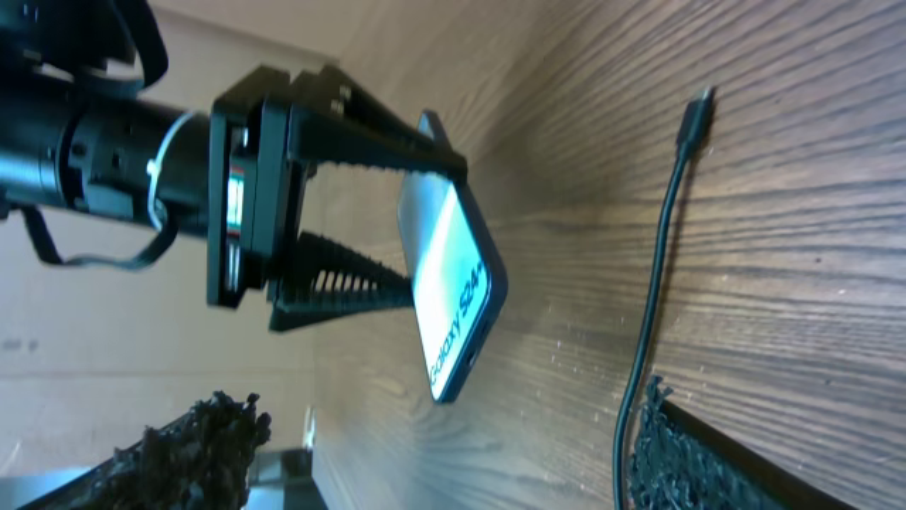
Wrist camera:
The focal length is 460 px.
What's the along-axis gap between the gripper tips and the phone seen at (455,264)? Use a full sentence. Measured along the approach axis, the fingertips are short of the phone seen at (455,264) by 9.9 centimetres.
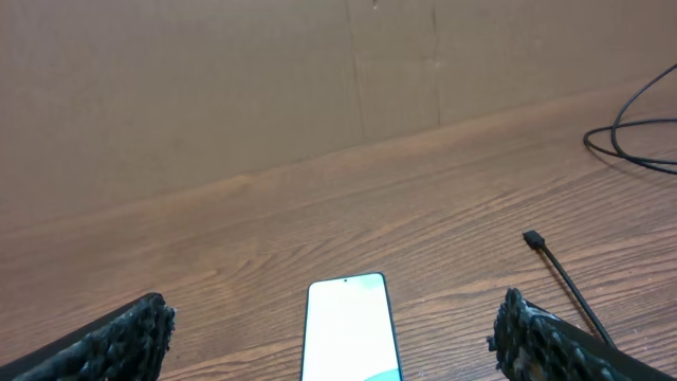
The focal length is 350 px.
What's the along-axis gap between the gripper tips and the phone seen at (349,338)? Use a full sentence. Measured along the approach axis, the fingertips are short of the phone seen at (349,338) by 12.4 centimetres.
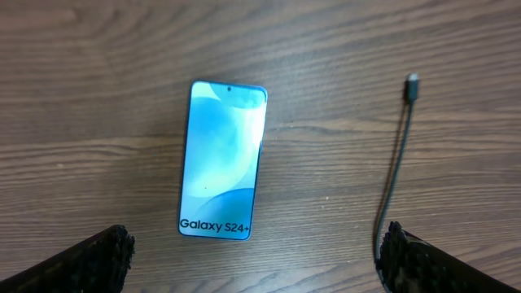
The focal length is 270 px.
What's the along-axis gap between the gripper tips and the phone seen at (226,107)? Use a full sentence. Measured along the approach axis, the fingertips are short of the phone seen at (226,107) by 17.8 centimetres.
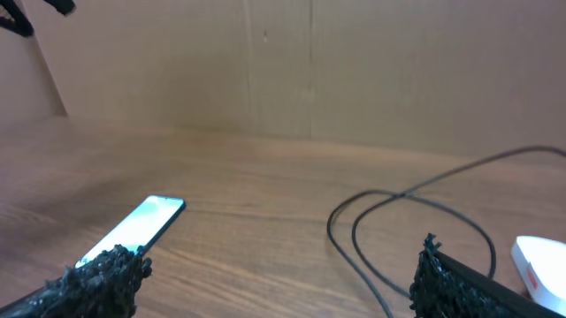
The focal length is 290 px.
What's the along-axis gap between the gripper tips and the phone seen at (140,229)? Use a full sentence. Measured along the approach axis, the fingertips are short of the phone seen at (140,229) by 26.7 centimetres.
